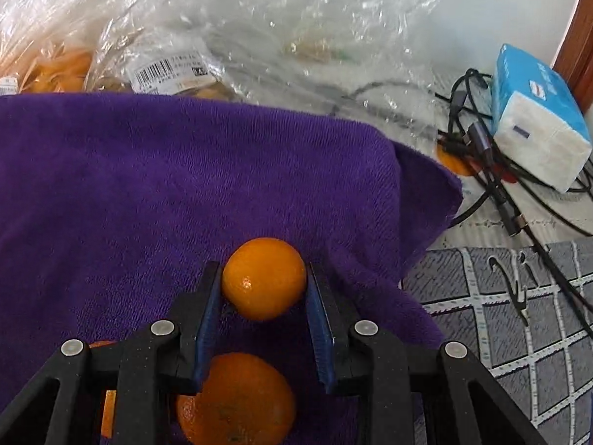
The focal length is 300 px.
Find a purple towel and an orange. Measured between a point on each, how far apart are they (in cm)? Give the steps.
Purple towel: at (84, 208), depth ~ 15.0 cm
Orange: at (264, 277), depth ~ 10.3 cm
Difference across the image ~ 10.4 cm
Depth difference = 15.0 - 10.3 = 4.7 cm
Total distance = sqrt(difference across the image**2 + depth difference**2) = sqrt(10.4**2 + 4.7**2) = 11.4 cm
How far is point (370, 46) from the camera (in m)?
0.20
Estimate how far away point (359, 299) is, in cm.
9.9
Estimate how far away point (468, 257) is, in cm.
13.2
